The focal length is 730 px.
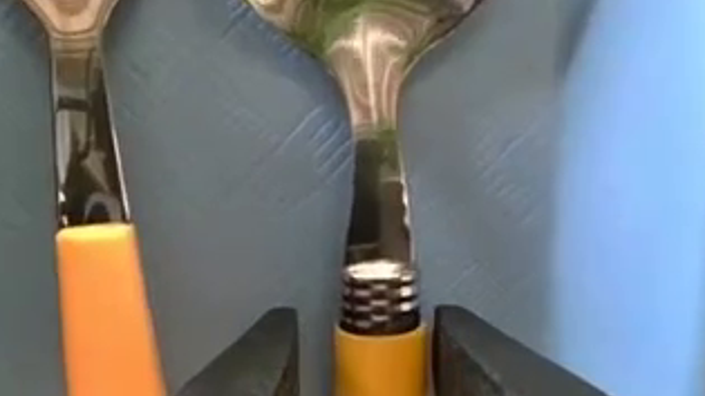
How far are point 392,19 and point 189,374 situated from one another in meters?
0.062

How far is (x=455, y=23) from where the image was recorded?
10.2cm

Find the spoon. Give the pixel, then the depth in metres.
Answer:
[363,12], 0.100 metres

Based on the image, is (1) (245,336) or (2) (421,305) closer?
(1) (245,336)

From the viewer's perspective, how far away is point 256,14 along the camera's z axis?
0.338 ft

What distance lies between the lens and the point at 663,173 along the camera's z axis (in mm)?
101

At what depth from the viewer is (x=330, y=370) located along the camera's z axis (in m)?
0.115

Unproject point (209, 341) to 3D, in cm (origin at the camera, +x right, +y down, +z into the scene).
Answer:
(-2.2, 2.2, 11.1)

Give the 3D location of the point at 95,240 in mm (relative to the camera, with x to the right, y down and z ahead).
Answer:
(-35, 6, 96)

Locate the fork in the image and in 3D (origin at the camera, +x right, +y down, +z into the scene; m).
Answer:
(72, 57), at (-0.038, -0.019, 0.095)

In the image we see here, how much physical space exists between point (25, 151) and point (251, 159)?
3.3 cm

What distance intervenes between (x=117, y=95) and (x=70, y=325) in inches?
1.31

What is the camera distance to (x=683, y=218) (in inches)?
3.92

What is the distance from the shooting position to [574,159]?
11.2 cm

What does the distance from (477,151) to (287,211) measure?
30mm

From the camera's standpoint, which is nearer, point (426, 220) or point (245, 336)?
point (245, 336)

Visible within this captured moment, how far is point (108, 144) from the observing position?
0.096 m

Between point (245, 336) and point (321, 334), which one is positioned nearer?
point (245, 336)

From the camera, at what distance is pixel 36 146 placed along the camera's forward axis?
0.334 feet
